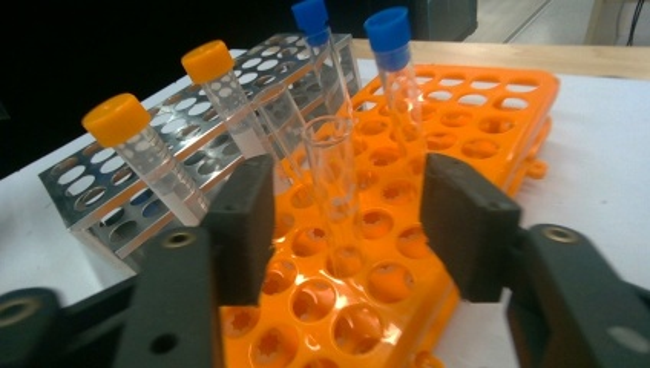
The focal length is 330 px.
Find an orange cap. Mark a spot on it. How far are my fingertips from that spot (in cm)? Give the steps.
Where the fingertips would meet: at (350, 203), depth ~ 11.2 cm
Orange cap: at (115, 120), depth ~ 12.0 cm
Forward = object depth - fingertip depth = 12.0 - 11.2 = 0.8 cm
Right of the fingertips ~ -8.4 cm
Down from the fingertips ~ -2.9 cm
Total distance = sqrt(forward**2 + right**2 + down**2) = sqrt(0.8**2 + (-8.4)**2 + (-2.9)**2) = 8.9 cm
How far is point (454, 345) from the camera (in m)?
0.154
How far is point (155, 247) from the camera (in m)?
0.072
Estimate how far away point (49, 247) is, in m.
0.297
